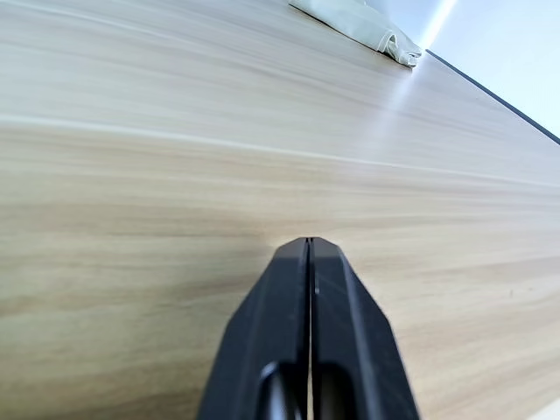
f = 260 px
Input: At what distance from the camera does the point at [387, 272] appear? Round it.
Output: 13 centimetres
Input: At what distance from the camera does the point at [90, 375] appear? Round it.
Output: 8 centimetres
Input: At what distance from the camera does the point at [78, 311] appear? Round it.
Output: 8 centimetres
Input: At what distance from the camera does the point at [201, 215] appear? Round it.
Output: 12 centimetres
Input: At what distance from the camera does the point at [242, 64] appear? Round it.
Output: 22 centimetres
